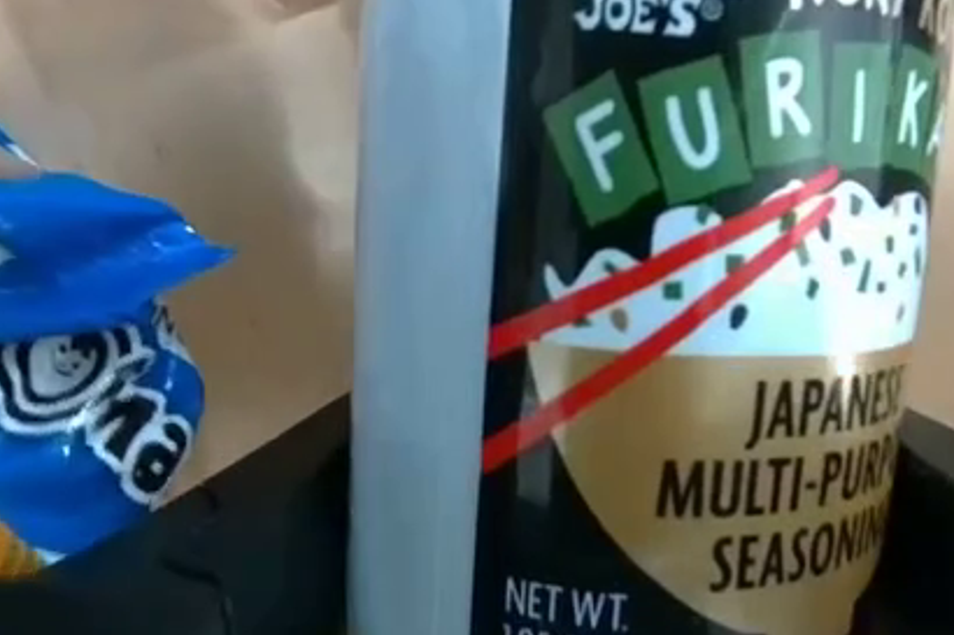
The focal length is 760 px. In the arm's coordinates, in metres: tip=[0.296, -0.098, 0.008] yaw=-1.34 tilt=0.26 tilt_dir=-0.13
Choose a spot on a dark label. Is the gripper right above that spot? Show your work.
Dark label: pixel (734, 8)
Where the gripper would land: (610, 425)
Gap right in the picture ≈ 0.001 m
Gap up in the picture ≈ 0.046 m
Picture right, in the arm's axes = (cos(yaw), sin(yaw)) = (cos(-1.34), sin(-1.34)) = (0.229, -0.973)
Picture up, in the arm's axes = (-sin(yaw), cos(yaw)) = (0.973, 0.229)
Move = gap right × picture right + gap up × picture up = 0.001 × (0.229, -0.973) + 0.046 × (0.973, 0.229) = (0.045, 0.010) m
New position = tip + move = (0.296, -0.098) + (0.045, 0.010) = (0.341, -0.088) m
Distance to move = √(0.045² + 0.010²) = 0.046 m
Lined up (within 0.02 m)? 0.046 ≥ 0.02, so no
